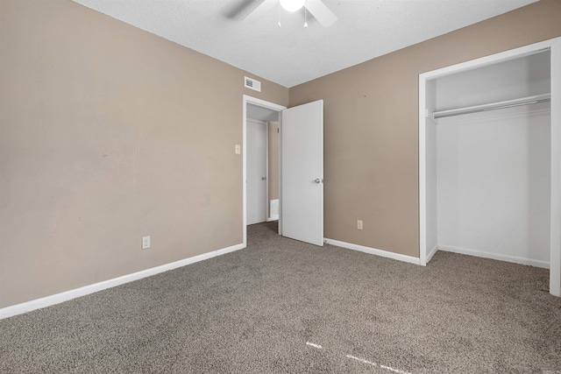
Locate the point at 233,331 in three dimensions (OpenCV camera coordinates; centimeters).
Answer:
(-29, 89, 147)

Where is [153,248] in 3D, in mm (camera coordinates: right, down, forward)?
(-1251, 606, 2354)

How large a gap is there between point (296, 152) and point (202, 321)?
2.49m

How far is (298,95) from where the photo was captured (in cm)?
367

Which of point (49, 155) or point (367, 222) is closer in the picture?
point (49, 155)

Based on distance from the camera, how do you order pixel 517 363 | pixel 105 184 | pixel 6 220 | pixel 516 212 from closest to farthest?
pixel 517 363
pixel 6 220
pixel 105 184
pixel 516 212

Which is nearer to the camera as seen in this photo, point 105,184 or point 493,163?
point 105,184

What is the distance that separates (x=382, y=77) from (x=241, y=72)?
1739mm

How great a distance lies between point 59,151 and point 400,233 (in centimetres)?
328

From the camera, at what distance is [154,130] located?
2.33m

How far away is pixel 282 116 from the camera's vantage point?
369 cm

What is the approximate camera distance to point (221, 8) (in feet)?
6.40

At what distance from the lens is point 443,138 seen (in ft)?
9.75

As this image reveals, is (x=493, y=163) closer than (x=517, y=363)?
No

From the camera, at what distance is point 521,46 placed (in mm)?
2018

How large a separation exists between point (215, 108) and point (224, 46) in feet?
2.14

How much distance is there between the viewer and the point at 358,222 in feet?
10.1

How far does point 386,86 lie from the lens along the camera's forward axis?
109 inches

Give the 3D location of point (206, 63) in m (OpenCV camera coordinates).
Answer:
(-0.85, -1.42, 2.73)

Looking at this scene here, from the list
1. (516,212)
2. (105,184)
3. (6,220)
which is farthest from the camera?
(516,212)

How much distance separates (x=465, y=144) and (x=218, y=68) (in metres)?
3.06

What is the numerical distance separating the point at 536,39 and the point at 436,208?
6.05ft

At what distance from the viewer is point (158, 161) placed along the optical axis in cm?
236
